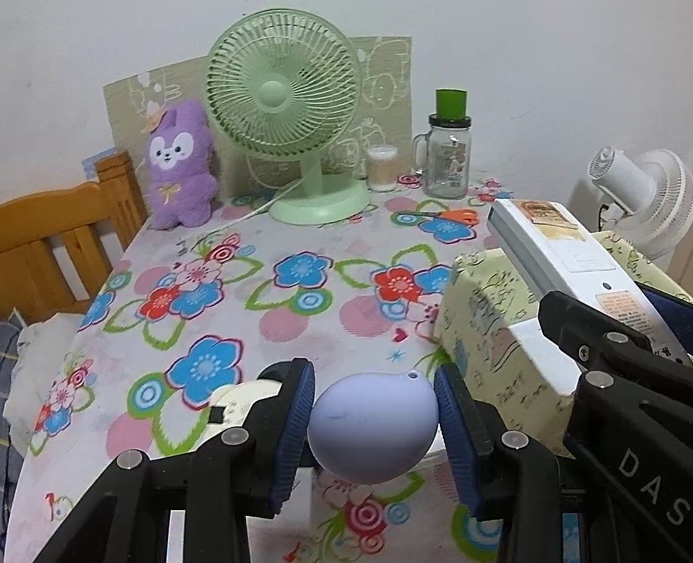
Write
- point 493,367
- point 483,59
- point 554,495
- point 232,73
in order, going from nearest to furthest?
point 554,495 < point 493,367 < point 232,73 < point 483,59

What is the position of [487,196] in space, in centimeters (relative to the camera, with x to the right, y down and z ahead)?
(25.2, -15.4, 60.3)

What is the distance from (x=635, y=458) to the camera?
0.146 feet

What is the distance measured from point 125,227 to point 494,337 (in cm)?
70.8

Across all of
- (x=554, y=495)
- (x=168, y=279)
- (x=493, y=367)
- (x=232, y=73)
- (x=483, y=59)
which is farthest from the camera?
(x=483, y=59)

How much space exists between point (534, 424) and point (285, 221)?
476mm

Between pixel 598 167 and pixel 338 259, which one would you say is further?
pixel 598 167

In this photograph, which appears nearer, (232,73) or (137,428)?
(137,428)

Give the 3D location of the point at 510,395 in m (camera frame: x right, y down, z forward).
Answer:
(0.100, 0.072, 0.200)

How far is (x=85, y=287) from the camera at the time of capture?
2.340 feet

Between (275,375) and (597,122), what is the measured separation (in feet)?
2.96

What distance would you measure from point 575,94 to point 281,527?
0.93m

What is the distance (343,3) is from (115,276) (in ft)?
1.96

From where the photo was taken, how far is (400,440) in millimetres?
98

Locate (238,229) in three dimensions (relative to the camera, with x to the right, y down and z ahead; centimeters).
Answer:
(-17.6, -8.3, 56.3)

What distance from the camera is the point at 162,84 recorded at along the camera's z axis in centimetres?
53.6

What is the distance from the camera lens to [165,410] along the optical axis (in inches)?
11.45

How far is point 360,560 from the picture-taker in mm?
182

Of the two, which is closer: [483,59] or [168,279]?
[168,279]

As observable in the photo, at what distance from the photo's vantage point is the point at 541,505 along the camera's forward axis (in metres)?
0.05

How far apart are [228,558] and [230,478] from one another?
2.1 cm

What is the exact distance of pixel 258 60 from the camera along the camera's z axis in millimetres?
377

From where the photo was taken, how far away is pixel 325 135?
18.03 inches
